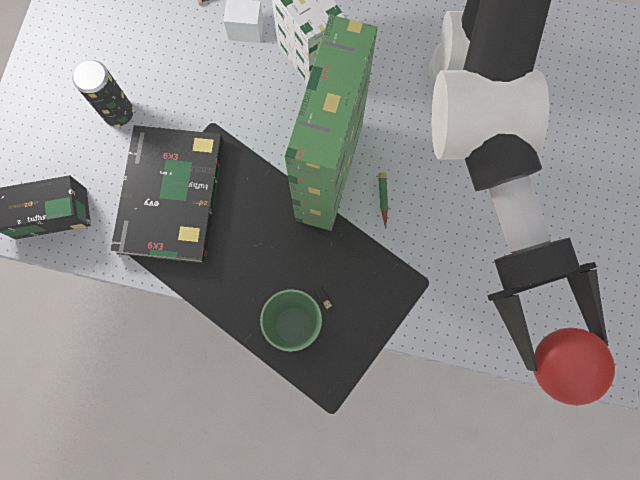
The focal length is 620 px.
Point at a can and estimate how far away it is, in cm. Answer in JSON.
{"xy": [103, 92], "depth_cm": 91.9}
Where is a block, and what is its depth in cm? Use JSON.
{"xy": [243, 20], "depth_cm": 101.0}
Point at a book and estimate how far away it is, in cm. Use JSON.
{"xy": [168, 194], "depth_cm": 97.8}
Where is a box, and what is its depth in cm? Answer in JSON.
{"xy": [43, 207], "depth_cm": 93.2}
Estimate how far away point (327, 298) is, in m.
0.960
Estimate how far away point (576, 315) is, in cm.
96.2
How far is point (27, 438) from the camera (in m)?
1.573
